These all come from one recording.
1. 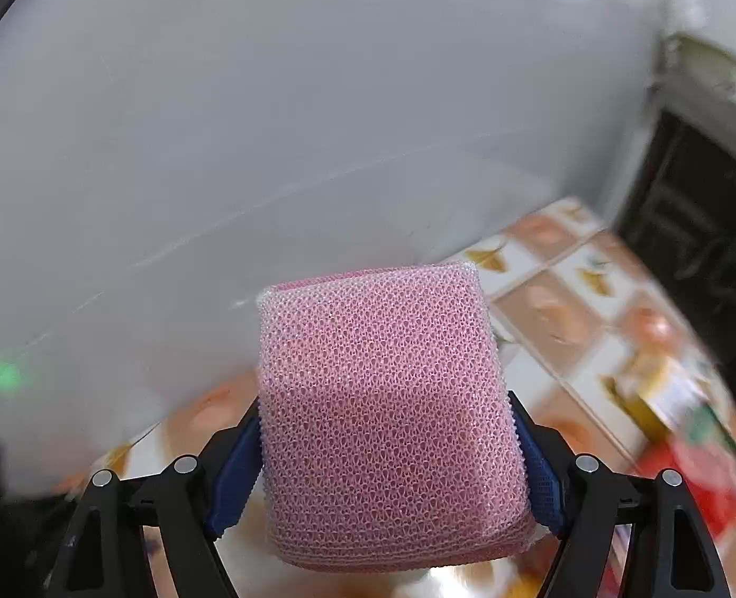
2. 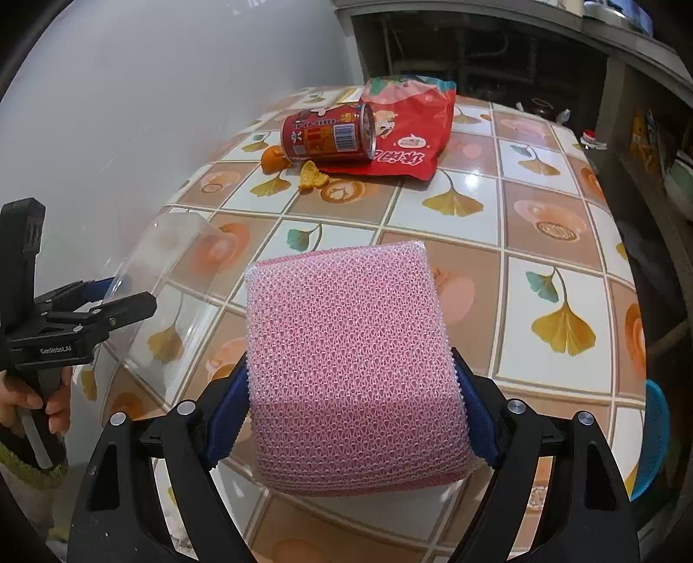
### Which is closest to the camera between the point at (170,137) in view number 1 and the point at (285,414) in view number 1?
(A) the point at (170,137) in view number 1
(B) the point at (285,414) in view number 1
(B) the point at (285,414) in view number 1

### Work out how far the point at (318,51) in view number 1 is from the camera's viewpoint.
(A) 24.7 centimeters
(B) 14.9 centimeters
(B) 14.9 centimeters

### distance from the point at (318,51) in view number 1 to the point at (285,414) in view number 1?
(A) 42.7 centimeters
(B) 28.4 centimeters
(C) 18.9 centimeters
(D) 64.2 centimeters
(C) 18.9 centimeters

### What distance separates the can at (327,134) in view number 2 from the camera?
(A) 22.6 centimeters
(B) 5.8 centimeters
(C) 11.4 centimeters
(A) 22.6 centimeters

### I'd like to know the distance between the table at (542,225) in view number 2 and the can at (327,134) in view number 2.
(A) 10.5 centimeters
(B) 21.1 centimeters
(B) 21.1 centimeters

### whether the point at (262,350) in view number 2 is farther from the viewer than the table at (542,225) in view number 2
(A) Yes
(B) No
(B) No

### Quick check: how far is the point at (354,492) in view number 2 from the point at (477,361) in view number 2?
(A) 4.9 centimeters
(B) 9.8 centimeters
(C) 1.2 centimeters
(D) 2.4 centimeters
(B) 9.8 centimeters

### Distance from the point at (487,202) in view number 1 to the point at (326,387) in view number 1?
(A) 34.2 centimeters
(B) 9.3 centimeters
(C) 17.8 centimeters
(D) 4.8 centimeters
(A) 34.2 centimeters

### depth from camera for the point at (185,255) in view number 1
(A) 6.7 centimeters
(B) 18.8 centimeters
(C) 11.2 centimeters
(B) 18.8 centimeters

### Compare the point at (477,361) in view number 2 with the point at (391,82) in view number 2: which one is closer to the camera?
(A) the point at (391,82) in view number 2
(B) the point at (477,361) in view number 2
(B) the point at (477,361) in view number 2

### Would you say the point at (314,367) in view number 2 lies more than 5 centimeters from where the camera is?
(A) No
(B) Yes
(B) Yes

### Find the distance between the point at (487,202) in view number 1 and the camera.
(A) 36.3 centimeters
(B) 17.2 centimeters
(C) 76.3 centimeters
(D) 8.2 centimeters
(A) 36.3 centimeters

